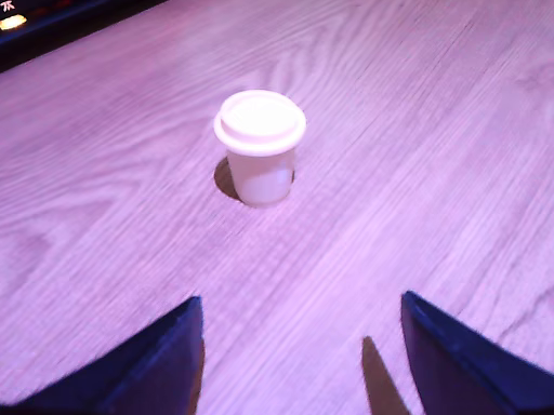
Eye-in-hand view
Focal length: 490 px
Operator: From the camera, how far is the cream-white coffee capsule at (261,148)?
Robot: 184 mm
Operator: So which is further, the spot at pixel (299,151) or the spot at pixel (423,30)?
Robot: the spot at pixel (423,30)
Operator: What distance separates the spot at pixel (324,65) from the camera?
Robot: 298 mm
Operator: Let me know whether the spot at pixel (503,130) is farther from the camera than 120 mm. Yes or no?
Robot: yes
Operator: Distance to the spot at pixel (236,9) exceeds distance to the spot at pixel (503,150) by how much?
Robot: 120 mm
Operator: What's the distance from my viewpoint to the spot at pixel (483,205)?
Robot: 211 mm
